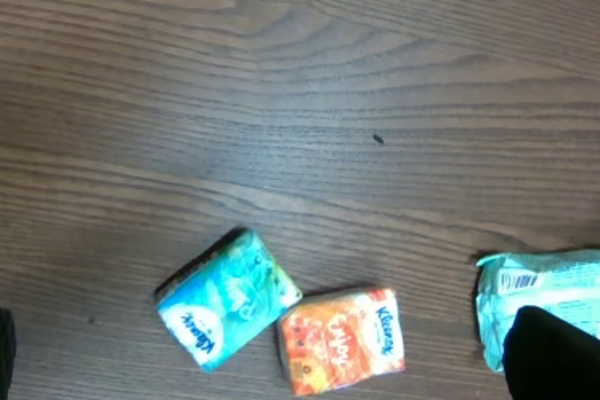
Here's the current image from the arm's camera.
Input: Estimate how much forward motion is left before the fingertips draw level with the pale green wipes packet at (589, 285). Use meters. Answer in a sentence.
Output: In the gripper's forward direction, the gap from the tips to the pale green wipes packet at (589, 285) measures 0.195 m.
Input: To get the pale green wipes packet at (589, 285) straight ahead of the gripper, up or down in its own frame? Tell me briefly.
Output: It's down.
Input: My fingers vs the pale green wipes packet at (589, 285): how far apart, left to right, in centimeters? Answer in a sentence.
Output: For the fingers to line up with the pale green wipes packet at (589, 285), the hand should shift 22.2 cm right.
